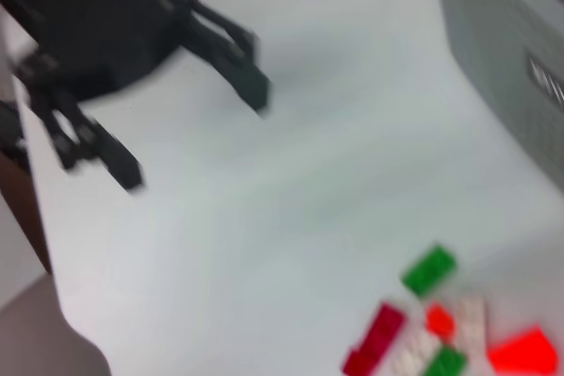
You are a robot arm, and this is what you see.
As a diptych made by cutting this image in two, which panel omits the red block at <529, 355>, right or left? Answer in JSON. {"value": "left"}
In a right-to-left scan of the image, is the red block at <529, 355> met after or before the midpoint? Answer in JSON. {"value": "before"}
